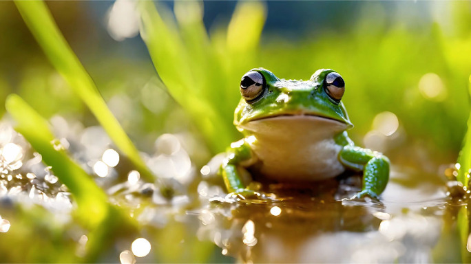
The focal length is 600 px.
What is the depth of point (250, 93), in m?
0.10
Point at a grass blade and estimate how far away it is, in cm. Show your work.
Pixel: (73, 179)
Opposite edges: (11, 95), (111, 244)
Apparent size = √((111 - 11)² + (244 - 95)²) = 179 px
Real size ≈ 2.6 cm
Distance = focal length · real size / apparent size = 600 · 2.6 / 179 = 8.7 cm
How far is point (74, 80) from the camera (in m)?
0.11
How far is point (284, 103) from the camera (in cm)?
9.7
